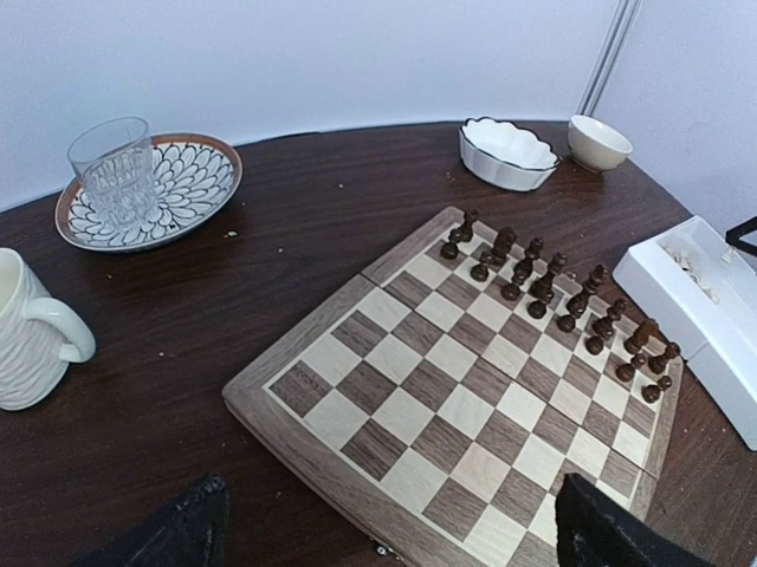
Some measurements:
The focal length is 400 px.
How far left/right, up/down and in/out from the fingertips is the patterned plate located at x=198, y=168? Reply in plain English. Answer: Should be 9 inches to the left, 2 inches up and 14 inches forward.
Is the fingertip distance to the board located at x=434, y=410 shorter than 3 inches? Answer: no
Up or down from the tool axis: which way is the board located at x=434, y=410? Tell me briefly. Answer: It's down.
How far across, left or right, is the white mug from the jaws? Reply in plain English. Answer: 10 inches to the left to line up with the white mug.
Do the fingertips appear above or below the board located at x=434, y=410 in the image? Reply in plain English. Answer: The fingertips appear below the board located at x=434, y=410 in the image.
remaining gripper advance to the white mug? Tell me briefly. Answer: About 4 inches, forward only.
